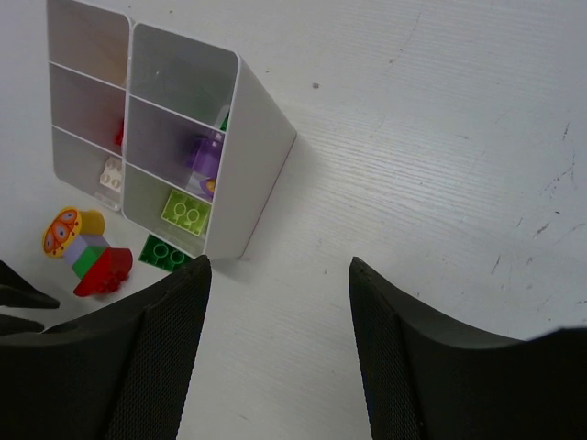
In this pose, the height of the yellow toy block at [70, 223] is 3.2 cm.
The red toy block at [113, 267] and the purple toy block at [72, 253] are 5.3 cm apart.
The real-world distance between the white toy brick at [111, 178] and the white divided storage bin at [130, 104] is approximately 13.7 cm.
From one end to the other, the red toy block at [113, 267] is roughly 5.8 cm.
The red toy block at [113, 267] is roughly 3.4 cm across.
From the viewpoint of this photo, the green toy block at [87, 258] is 37.5 cm away.
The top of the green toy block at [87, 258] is 3.2 cm above the table.
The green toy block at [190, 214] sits 35.3 cm from the camera.
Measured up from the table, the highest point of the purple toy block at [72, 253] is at 3.3 cm.
